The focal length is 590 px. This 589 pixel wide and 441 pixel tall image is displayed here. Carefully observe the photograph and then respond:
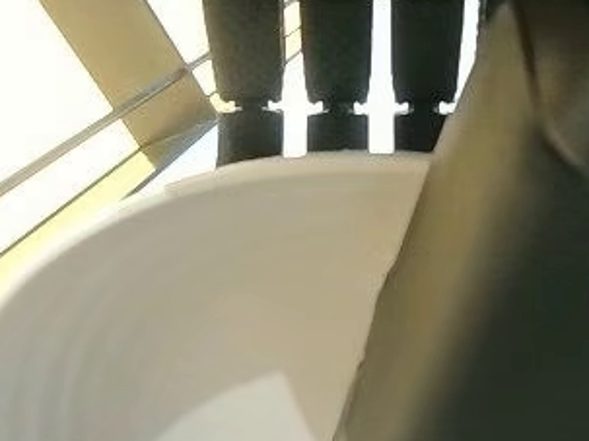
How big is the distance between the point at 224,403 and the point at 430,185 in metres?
0.095

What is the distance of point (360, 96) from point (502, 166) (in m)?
0.067

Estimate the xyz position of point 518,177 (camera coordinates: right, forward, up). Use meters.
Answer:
(0.020, 0.052, 0.004)

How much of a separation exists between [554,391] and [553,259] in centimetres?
1.7

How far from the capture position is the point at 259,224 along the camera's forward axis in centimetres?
10.2

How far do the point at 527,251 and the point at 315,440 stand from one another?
0.105 m

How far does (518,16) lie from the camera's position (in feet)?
0.165

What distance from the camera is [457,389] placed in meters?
0.066

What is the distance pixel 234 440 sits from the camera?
0.149 meters

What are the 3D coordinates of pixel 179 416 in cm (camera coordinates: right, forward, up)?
(-2.5, 14.8, -4.4)

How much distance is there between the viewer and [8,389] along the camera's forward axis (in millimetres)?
132

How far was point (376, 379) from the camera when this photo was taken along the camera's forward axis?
3.12 inches

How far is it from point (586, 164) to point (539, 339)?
20 millimetres

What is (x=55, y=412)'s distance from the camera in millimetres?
141

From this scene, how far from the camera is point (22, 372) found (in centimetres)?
13.1

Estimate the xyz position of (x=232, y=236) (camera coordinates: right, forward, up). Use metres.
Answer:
(-0.010, 0.106, -0.002)

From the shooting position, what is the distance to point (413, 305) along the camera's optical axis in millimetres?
70
